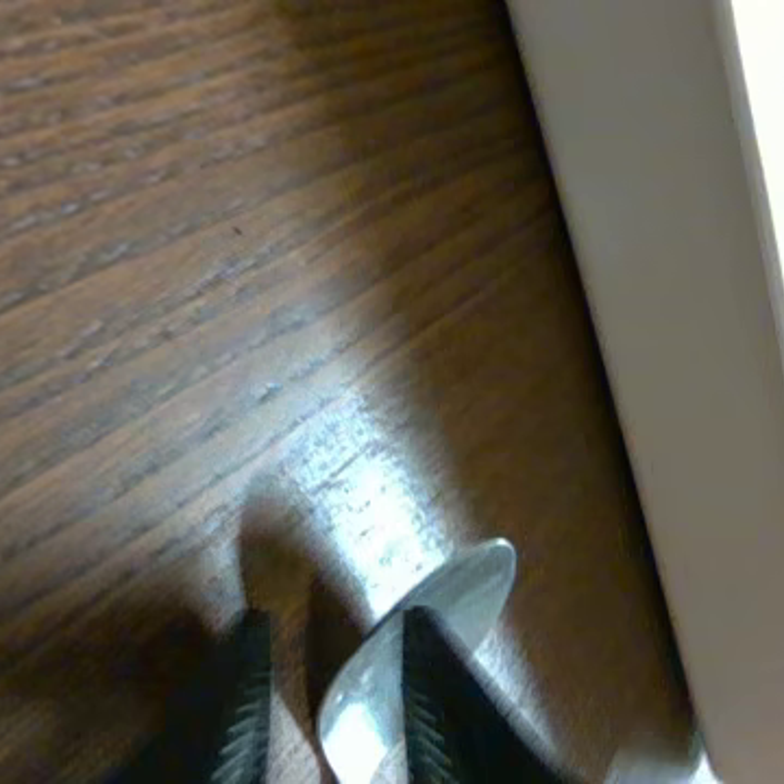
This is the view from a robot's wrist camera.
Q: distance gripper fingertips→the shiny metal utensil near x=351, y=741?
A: 2.5cm, roughly.
